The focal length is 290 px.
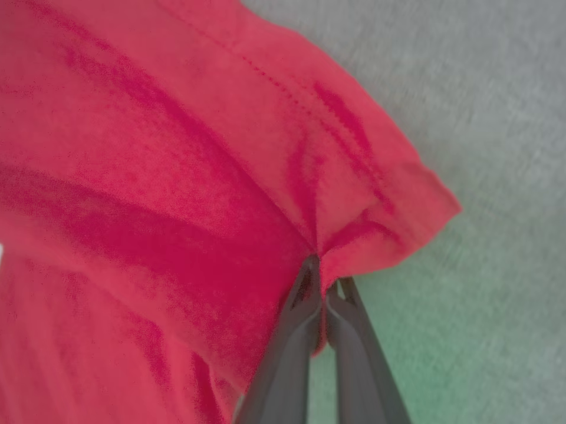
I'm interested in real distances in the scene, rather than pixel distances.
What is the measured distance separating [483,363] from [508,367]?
0.011 metres

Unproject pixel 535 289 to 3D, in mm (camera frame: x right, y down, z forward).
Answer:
(99, 31, 104)

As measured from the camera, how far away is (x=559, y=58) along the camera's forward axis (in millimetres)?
103

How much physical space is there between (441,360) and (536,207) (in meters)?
0.071

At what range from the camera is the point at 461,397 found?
4.29 inches

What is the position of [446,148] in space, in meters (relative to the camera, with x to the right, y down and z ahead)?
(0.062, -0.024, 0.106)

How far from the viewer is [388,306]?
0.109 meters

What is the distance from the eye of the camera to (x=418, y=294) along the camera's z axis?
10.8 cm

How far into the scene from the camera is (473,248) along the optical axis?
106 mm

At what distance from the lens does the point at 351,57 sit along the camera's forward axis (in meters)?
0.108

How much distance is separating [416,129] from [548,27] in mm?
71

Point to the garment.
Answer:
(186, 195)

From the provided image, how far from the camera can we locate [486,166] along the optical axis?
0.343 feet

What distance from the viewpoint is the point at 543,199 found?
0.339 feet
